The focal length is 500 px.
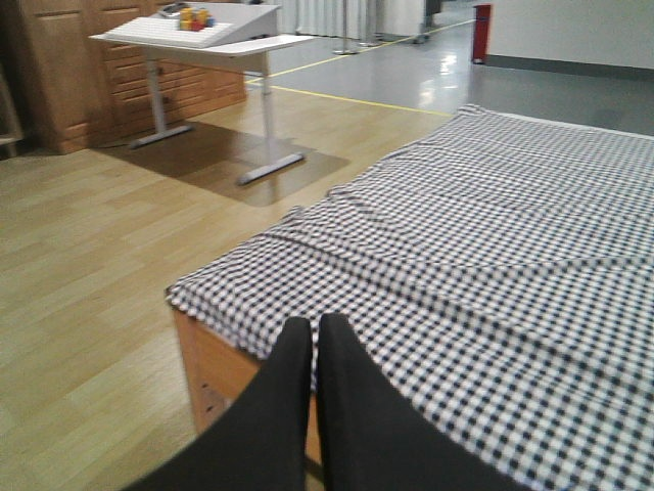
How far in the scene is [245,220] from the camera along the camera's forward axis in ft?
7.519

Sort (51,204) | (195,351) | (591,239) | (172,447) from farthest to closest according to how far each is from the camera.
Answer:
(51,204)
(172,447)
(195,351)
(591,239)

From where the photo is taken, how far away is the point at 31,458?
46.68 inches

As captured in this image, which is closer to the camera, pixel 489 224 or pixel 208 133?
pixel 489 224

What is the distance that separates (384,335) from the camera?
0.770 m

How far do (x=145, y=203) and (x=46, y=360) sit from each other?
3.613ft

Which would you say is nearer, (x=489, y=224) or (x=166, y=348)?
(x=489, y=224)

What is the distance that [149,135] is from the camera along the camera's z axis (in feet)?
11.367

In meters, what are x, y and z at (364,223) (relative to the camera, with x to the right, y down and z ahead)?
(0.112, -0.004, 1.148)

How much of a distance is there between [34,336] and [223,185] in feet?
4.107

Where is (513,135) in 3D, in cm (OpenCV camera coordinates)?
(64.6, -29.3, 164.9)

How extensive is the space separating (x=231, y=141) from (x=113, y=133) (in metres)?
0.798

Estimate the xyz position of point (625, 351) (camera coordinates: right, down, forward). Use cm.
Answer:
(43.5, 17.6, 71.3)

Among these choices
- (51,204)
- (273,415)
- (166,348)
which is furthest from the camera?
(51,204)

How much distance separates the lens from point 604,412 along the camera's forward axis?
63.7cm

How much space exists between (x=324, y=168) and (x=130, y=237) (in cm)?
113.9

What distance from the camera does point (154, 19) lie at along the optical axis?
3.006 m

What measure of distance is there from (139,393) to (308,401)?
4.761ft

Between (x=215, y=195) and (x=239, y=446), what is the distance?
2527 millimetres

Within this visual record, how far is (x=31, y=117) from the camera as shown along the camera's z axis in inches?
125.71

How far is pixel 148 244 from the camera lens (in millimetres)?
2114

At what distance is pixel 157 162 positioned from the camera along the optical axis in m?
2.994

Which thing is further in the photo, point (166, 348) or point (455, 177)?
point (166, 348)
